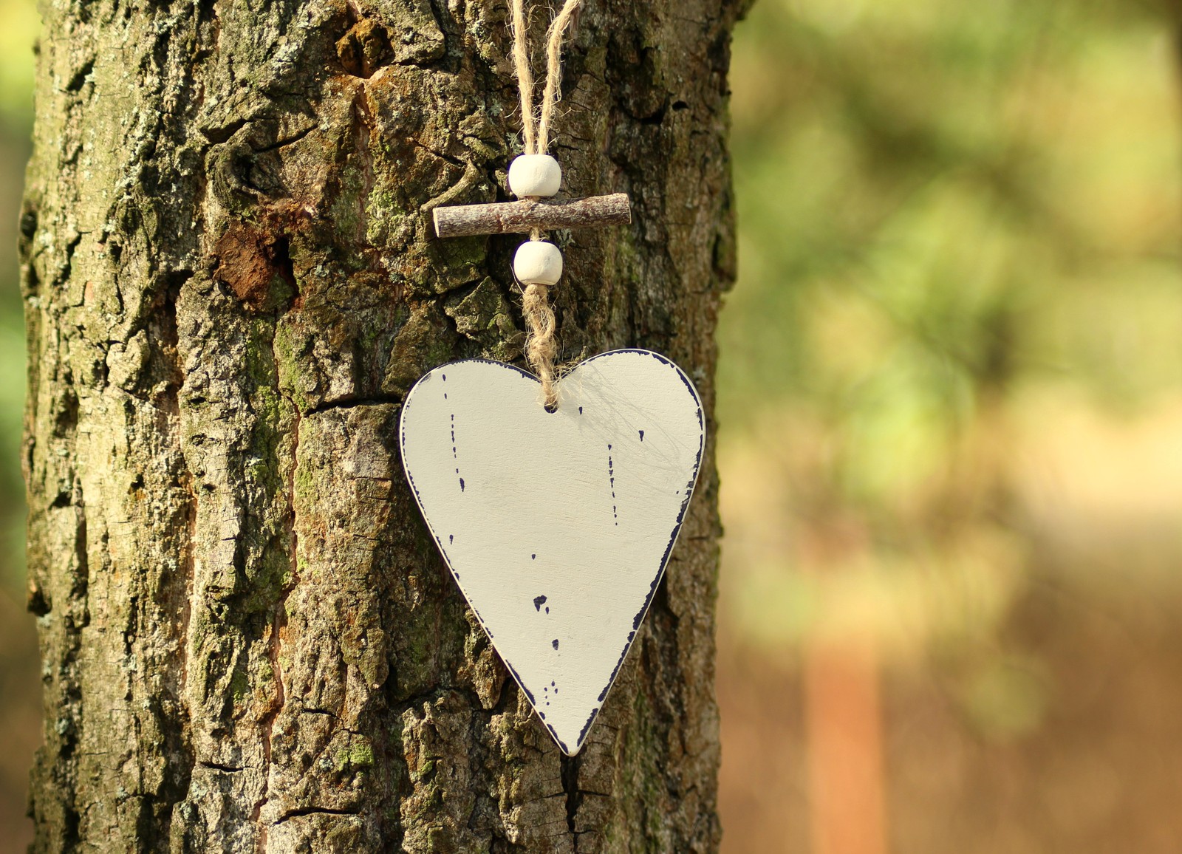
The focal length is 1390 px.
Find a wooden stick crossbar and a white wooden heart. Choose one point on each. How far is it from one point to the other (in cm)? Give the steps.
Wooden stick crossbar: at (530, 216), depth ≈ 33.6 cm
White wooden heart: at (555, 510), depth ≈ 34.5 cm
Gap in the image plane ≈ 7.2 cm
Depth gap = 34.5 − 33.6 = 0.9 cm
Distance = √(gap in the image plane² + depth gap²) = √(7.2² + 0.9²) = 7.3 cm
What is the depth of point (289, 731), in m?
0.337
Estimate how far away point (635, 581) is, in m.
0.352
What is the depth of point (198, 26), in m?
0.346
